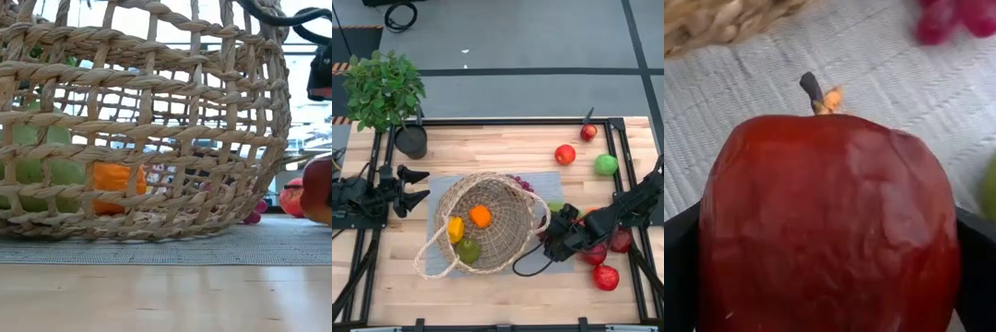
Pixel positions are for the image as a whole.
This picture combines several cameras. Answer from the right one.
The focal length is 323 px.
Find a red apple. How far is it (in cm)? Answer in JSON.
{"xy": [827, 224], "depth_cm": 6.9}
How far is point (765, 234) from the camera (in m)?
0.068
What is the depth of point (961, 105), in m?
0.150
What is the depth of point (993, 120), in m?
0.148
